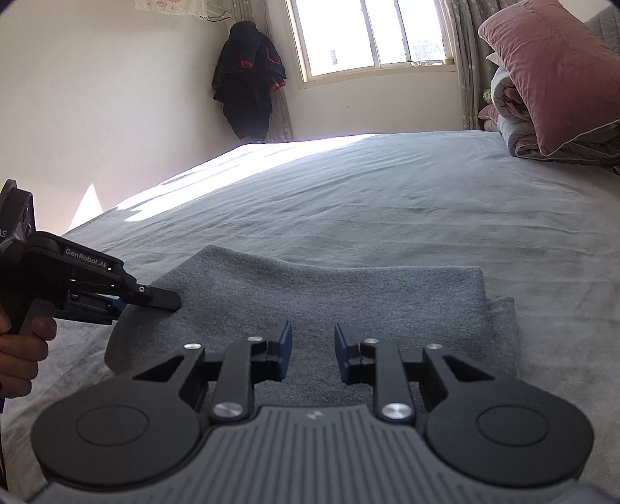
The spot at pixel x=164, y=134 or the spot at pixel x=483, y=252, which one's closer?

the spot at pixel x=483, y=252

please estimate depth for the spot at pixel x=454, y=71
Answer in meters.

approx. 1.74m

Does the spot at pixel x=157, y=33 or the spot at pixel x=338, y=108 sit farther from the camera?

the spot at pixel x=338, y=108

Which is nearer to the camera, would you say: the spot at pixel x=159, y=330 or the spot at pixel x=402, y=78?

the spot at pixel x=159, y=330

Give an estimate of the distance between the spot at pixel x=159, y=330 and the spot at pixel x=157, y=33. Answer in meters.

approx. 2.39m

